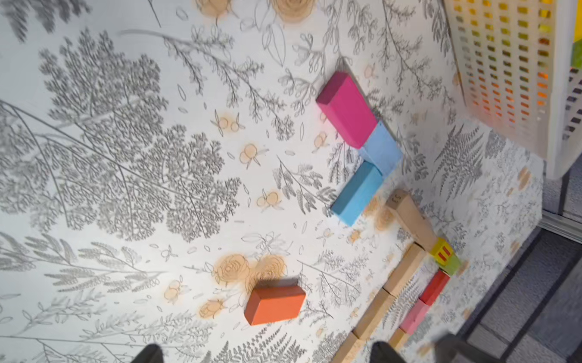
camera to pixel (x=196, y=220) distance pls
207 mm from the camera.

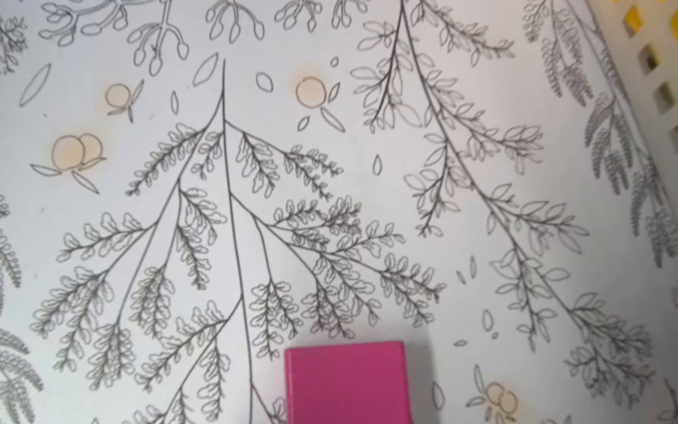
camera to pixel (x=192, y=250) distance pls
124 mm from the camera.

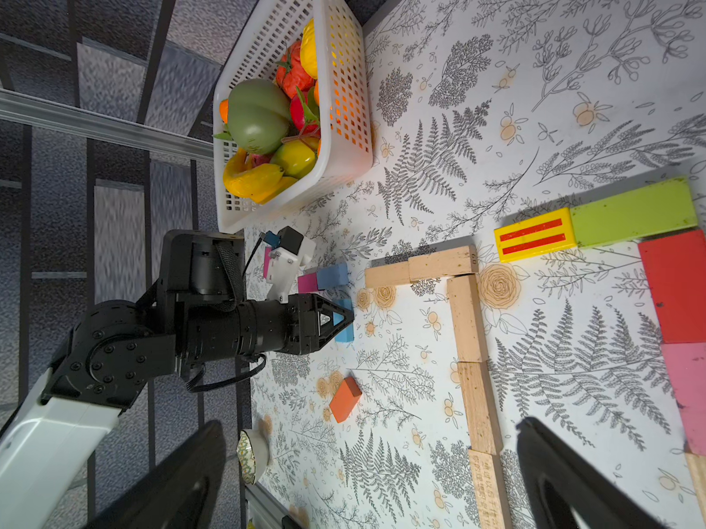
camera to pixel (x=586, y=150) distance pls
218 mm from the camera.

